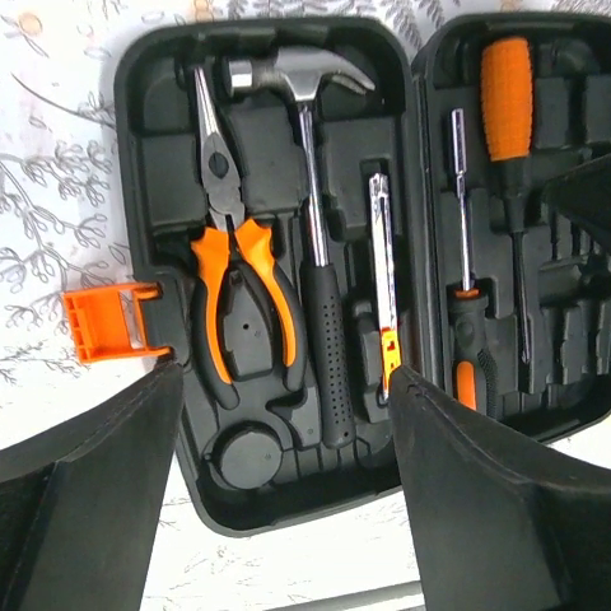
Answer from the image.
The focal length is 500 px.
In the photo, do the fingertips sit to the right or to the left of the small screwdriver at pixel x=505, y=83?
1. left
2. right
1.
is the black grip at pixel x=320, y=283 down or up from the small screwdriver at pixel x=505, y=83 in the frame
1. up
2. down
2.
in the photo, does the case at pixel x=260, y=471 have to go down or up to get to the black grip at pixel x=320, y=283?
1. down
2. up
2.
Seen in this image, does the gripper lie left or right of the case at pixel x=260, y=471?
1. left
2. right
2.
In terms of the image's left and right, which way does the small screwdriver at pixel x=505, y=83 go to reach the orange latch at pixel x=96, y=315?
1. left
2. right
1.
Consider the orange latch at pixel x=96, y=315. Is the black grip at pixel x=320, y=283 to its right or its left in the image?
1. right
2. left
1.
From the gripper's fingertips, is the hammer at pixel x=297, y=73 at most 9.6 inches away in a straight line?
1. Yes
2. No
1.
